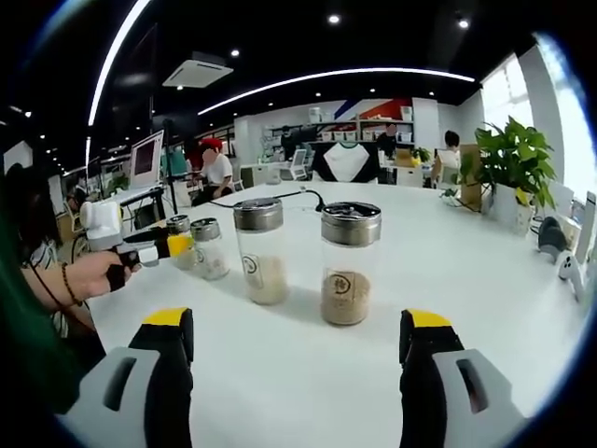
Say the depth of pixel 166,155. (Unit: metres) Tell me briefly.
Measured from the camera, pixel 166,155 is 1.533 metres away.
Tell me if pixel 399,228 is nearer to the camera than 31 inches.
yep
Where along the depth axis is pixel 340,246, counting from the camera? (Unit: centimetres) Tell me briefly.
The camera is separated from pixel 340,246 by 15.4 centimetres.
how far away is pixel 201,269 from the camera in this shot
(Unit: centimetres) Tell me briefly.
Pixel 201,269 is at a depth of 27.5 centimetres.
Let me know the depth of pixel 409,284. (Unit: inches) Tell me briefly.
The camera sees pixel 409,284 at a depth of 9.2 inches.
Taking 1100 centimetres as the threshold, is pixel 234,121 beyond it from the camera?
nope
